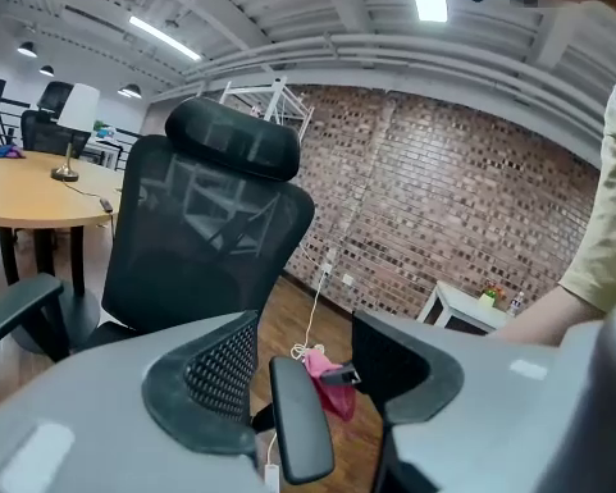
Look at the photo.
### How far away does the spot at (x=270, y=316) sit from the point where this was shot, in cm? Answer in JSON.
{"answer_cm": 151}

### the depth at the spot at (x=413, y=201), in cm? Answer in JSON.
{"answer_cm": 157}

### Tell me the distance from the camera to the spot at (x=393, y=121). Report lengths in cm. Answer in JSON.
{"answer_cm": 156}

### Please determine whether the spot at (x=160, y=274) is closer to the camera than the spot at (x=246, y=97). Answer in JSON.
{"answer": true}

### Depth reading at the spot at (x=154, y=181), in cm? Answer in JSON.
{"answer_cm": 38}

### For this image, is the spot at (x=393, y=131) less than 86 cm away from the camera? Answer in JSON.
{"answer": false}

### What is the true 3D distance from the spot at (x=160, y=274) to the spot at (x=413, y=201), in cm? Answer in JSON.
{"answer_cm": 180}

